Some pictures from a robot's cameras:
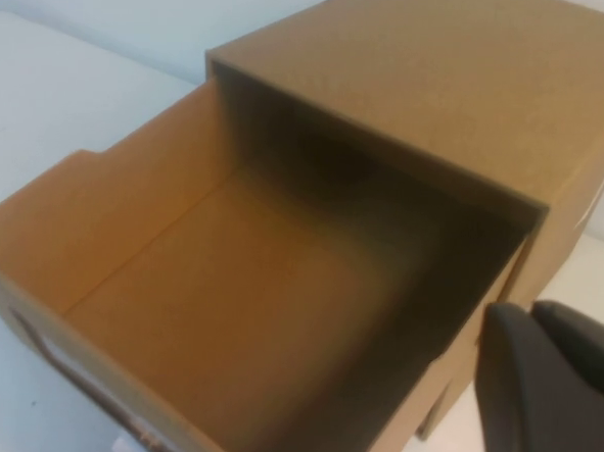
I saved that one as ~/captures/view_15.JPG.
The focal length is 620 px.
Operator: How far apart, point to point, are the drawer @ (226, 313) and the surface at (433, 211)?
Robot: Close to 0.21 m.
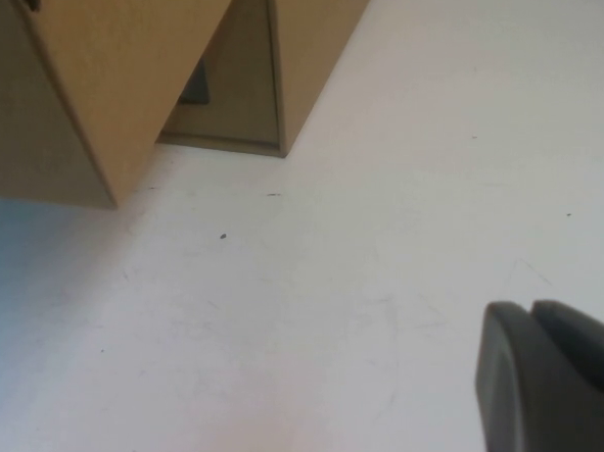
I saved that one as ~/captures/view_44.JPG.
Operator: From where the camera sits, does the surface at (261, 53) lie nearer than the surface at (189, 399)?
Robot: Nope.
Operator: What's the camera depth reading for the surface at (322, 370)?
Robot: It's roughly 0.27 m from the lens.
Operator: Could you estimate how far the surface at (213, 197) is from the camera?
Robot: Looks like 0.38 m.
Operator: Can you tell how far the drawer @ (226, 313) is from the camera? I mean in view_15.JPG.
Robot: I'd say 0.48 m.
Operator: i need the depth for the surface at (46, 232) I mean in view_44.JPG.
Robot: Close to 0.36 m.
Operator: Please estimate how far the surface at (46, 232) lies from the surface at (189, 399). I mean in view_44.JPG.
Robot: I'd say 0.16 m.
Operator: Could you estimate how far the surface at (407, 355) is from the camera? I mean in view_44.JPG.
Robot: I'd estimate 0.28 m.
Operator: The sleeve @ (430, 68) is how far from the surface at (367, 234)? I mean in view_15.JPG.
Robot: Somewhere around 0.15 m.
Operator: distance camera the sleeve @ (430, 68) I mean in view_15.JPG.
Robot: 0.49 m.
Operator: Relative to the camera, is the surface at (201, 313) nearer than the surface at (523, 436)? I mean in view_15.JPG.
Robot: Nope.
